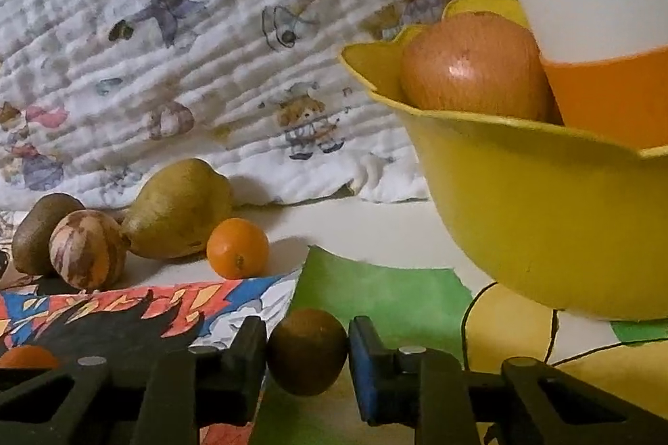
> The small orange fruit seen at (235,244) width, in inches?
Maybe 1.3 in.
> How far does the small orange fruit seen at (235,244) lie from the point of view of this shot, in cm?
The camera is 25.5 cm from the small orange fruit seen at (235,244).
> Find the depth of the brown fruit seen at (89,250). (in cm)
27.5 cm.
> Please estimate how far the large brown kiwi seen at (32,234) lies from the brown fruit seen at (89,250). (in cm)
I get 6.8 cm.
